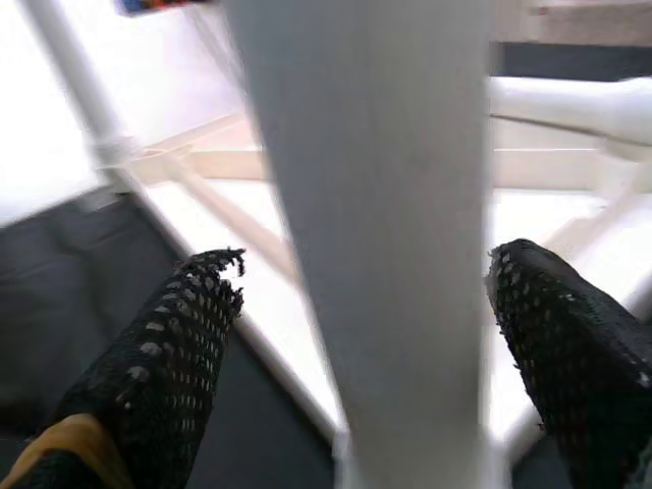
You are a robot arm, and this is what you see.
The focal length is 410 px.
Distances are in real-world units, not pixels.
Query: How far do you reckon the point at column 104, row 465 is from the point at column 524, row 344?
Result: 72 millimeters.
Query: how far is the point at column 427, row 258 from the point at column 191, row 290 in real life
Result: 43 millimeters.
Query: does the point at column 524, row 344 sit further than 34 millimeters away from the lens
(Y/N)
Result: Y.
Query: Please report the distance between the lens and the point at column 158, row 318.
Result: 68 millimeters.
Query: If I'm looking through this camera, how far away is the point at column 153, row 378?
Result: 61 millimeters.
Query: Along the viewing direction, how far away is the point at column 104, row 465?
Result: 52 millimeters.
